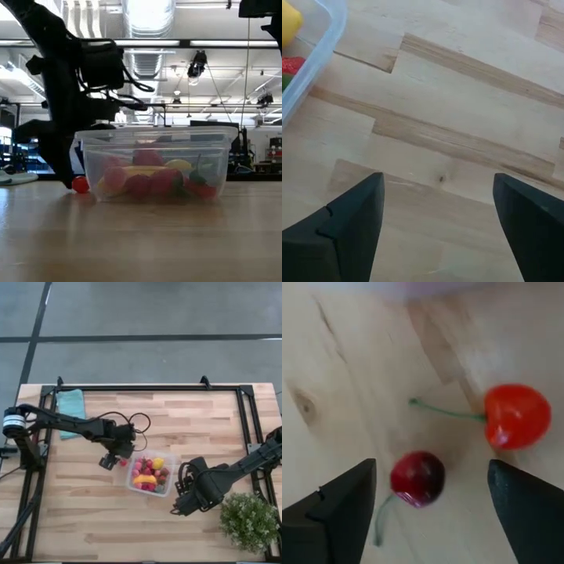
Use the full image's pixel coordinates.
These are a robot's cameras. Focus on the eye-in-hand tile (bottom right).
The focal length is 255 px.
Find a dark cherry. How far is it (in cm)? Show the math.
Pixel: (417, 478)
Endpoints: (403, 500), (433, 455)
Apparent span = √((433 - 403)² + (500 - 455)²) = 54 px
Actual span ≈ 2.2 cm
Distance from the camera = focal length × actual span / apparent span = 255 × 2.2 / 54 = 10.4 cm
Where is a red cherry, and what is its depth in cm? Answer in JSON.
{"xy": [517, 415], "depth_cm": 9.3}
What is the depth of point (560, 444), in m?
0.111
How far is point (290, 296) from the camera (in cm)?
11.7
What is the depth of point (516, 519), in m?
0.083
